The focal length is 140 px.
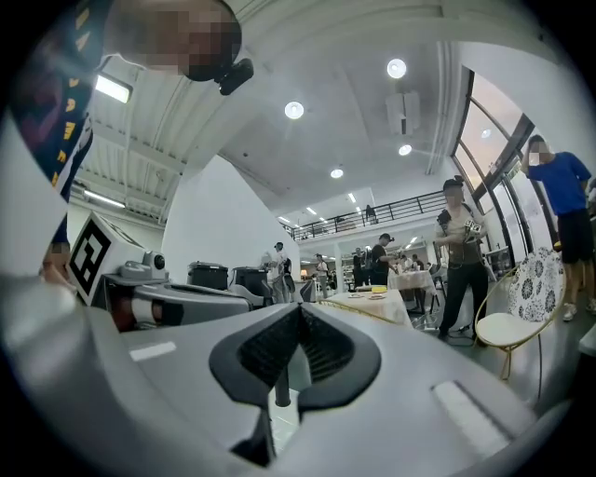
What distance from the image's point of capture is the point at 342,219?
6.417m

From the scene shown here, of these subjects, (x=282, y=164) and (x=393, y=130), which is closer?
(x=393, y=130)

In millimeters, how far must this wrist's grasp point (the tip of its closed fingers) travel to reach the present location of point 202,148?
2264

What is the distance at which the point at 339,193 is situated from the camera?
6.653 metres

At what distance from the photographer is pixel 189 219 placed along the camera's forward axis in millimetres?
1703

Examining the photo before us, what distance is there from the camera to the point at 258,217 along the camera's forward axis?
12.180 feet

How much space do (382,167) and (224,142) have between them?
6.043 meters

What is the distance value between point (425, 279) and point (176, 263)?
11.503 ft

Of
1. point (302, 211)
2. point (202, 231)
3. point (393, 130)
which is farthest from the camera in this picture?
point (302, 211)

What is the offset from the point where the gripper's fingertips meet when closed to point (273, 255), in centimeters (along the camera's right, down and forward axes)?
(-78.0, 57.1, 378.2)

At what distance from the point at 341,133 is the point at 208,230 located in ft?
16.502

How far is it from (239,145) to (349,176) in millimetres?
4721

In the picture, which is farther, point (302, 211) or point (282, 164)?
point (302, 211)

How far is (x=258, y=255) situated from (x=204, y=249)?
1.467 meters

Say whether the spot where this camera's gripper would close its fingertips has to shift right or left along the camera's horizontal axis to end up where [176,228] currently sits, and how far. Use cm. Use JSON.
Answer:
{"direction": "left", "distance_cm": 157.1}

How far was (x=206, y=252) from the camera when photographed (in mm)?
2052

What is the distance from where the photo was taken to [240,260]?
9.202 feet

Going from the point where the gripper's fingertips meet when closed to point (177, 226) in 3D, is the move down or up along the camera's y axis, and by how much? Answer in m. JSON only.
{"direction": "up", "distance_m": 0.139}

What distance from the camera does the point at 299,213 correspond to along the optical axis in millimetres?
7171

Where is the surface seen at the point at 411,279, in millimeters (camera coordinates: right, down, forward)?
(1764, 746, 1869)

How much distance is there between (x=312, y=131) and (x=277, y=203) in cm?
385.7

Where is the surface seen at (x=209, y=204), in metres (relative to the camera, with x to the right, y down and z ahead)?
(-1.688, -0.533, 2.286)

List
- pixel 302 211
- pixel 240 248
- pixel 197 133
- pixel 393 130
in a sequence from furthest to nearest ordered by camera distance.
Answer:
pixel 302 211, pixel 393 130, pixel 240 248, pixel 197 133

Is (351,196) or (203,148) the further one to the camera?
(351,196)

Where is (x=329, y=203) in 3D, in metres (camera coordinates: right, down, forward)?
(1.371, -1.478, 6.772)

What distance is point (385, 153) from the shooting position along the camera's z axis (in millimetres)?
4653

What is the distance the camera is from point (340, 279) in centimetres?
522.5
